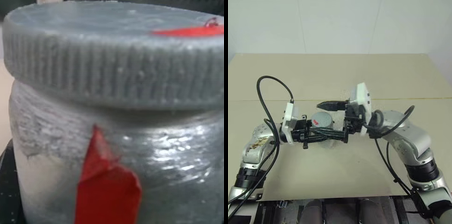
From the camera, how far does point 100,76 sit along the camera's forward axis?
5.1cm

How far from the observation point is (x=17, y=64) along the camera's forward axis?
0.054m

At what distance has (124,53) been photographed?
0.051 m

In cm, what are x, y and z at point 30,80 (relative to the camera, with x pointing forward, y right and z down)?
(5.4, -1.5, -0.6)

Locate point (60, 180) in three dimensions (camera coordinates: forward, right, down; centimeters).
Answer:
(5.5, -1.0, 1.3)

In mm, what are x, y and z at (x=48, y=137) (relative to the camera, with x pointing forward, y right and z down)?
(55, -12, 5)

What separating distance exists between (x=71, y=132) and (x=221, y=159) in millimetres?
29

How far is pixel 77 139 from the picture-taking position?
0.054 metres

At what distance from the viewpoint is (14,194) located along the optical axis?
62 millimetres

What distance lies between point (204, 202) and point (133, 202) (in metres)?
0.014

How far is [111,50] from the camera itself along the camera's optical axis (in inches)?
2.01

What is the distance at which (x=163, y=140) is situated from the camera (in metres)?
0.055

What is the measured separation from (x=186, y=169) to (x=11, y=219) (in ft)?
0.114

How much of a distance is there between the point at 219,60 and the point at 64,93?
2.7cm

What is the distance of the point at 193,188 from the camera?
57 millimetres

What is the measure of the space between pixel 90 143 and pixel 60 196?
0.038ft

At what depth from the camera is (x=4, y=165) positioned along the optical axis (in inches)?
2.76
